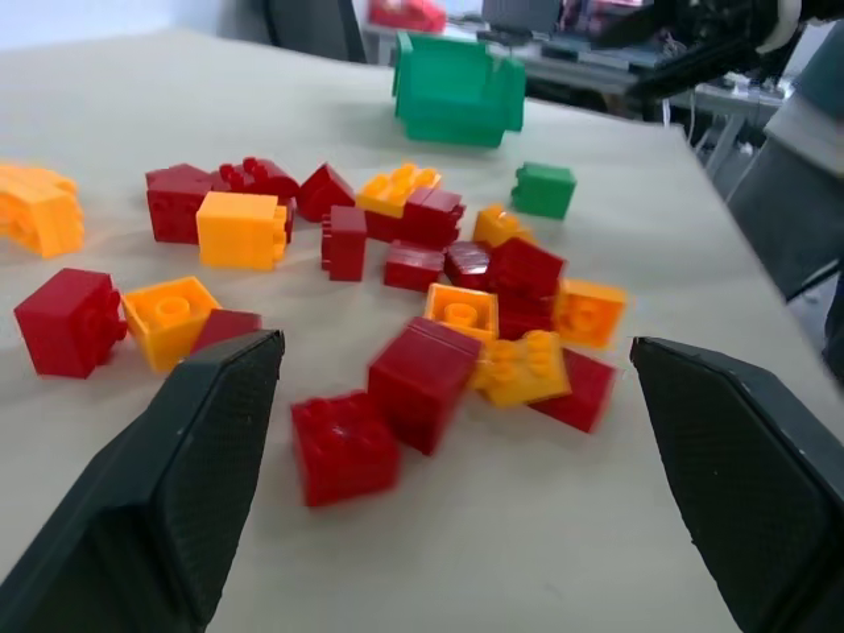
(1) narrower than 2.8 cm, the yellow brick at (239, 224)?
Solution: no
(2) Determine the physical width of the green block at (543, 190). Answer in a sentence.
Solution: In reality, the green block at (543, 190) is 4.4 cm wide.
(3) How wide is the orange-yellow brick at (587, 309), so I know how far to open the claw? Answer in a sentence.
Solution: Measured across, the orange-yellow brick at (587, 309) comes to 3.2 cm.
